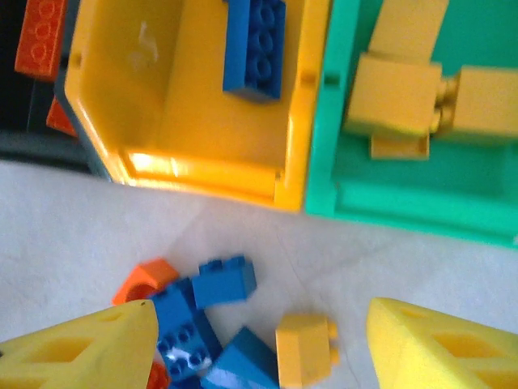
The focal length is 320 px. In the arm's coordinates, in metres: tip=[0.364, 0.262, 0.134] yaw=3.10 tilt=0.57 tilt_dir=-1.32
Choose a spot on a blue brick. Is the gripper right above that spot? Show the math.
Blue brick: pixel (255, 49)
Spot straight below the gripper: (293, 264)
Offset right in the picture: about -0.016 m
Offset up in the picture: about 0.128 m
Picture right, in the arm's axes = (cos(yaw), sin(yaw)) = (cos(3.10), sin(3.10)) = (-0.999, 0.042)
Picture up, in the arm's axes = (-sin(yaw), cos(yaw)) = (-0.042, -0.999)
Move = offset right * picture right + offset up * picture up = -0.016 * (-0.999, 0.042) + 0.128 * (-0.042, -0.999) = (0.011, -0.129) m
Goal = tip + move = (0.364, 0.262) + (0.011, -0.129) = (0.375, 0.133) m
Distance to move = sqrt(0.011^2 + (-0.129)^2) = 0.129 m
Lined up (within 0.02 m)? 0.129 >= 0.02, so no
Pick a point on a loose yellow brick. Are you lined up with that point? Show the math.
Loose yellow brick: pixel (303, 351)
Spot straight below the gripper: (293, 264)
Offset right in the picture: about 0.007 m
Offset up in the picture: about -0.045 m
Picture right, in the arm's axes = (cos(yaw), sin(yaw)) = (cos(3.10), sin(3.10)) = (-0.999, 0.042)
Picture up, in the arm's axes = (-sin(yaw), cos(yaw)) = (-0.042, -0.999)
Move = offset right * picture right + offset up * picture up = 0.007 * (-0.999, 0.042) + (-0.045) * (-0.042, -0.999) = (-0.005, 0.045) m
Goal = tip + move = (0.364, 0.262) + (-0.005, 0.045) = (0.359, 0.307) m
Distance to move = sqrt((-0.005)^2 + 0.045^2) = 0.045 m
Lined up (within 0.02 m)? 0.045 >= 0.02, so no
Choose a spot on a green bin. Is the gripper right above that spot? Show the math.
Green bin: pixel (405, 203)
Spot straight below the gripper: (293, 264)
Offset right in the picture: about 0.059 m
Offset up in the picture: about 0.035 m
Picture right, in the arm's axes = (cos(yaw), sin(yaw)) = (cos(3.10), sin(3.10)) = (-0.999, 0.042)
Picture up, in the arm's axes = (-sin(yaw), cos(yaw)) = (-0.042, -0.999)
Move = offset right * picture right + offset up * picture up = 0.059 * (-0.999, 0.042) + 0.035 * (-0.042, -0.999) = (-0.060, -0.032) m
Goal = tip + move = (0.364, 0.262) + (-0.060, -0.032) = (0.304, 0.230) m
Distance to move = sqrt((-0.060)^2 + (-0.032)^2) = 0.068 m
Lined up (within 0.02 m)? 0.068 >= 0.02, so no
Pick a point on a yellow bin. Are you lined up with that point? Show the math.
Yellow bin: pixel (203, 173)
Spot straight below the gripper: (293, 264)
Offset right in the picture: about -0.045 m
Offset up in the picture: about 0.055 m
Picture right, in the arm's axes = (cos(yaw), sin(yaw)) = (cos(3.10), sin(3.10)) = (-0.999, 0.042)
Picture up, in the arm's axes = (-sin(yaw), cos(yaw)) = (-0.042, -0.999)
Move = offset right * picture right + offset up * picture up = -0.045 * (-0.999, 0.042) + 0.055 * (-0.042, -0.999) = (0.043, -0.057) m
Goal = tip + move = (0.364, 0.262) + (0.043, -0.057) = (0.407, 0.205) m
Distance to move = sqrt(0.043^2 + (-0.057)^2) = 0.071 m
Lined up (within 0.02 m)? 0.071 >= 0.02, so no
